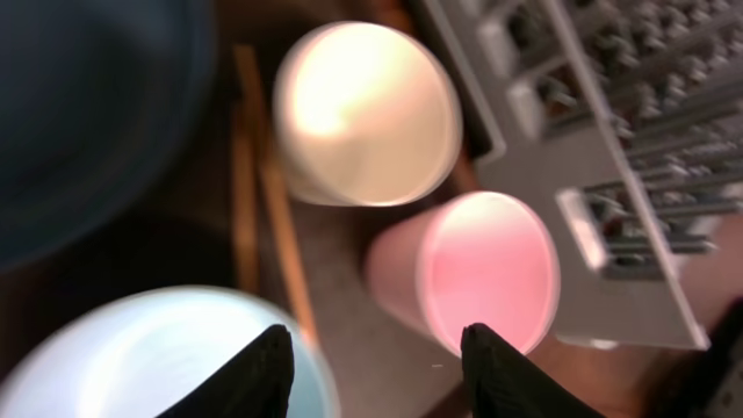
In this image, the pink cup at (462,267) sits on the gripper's right.
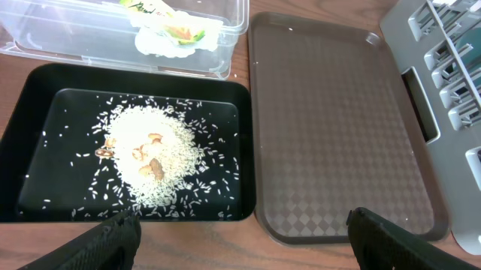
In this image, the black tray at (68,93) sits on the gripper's left.
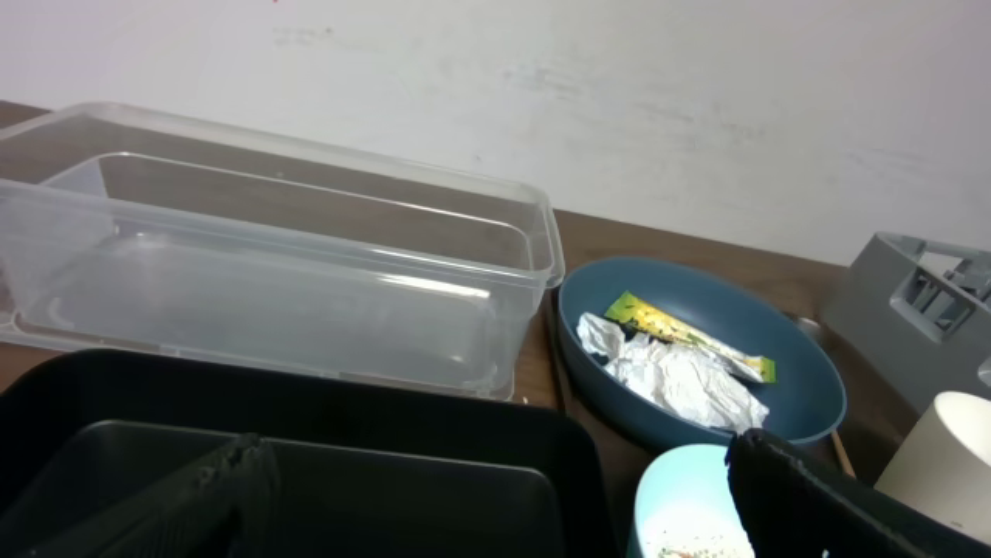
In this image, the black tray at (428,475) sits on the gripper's left.
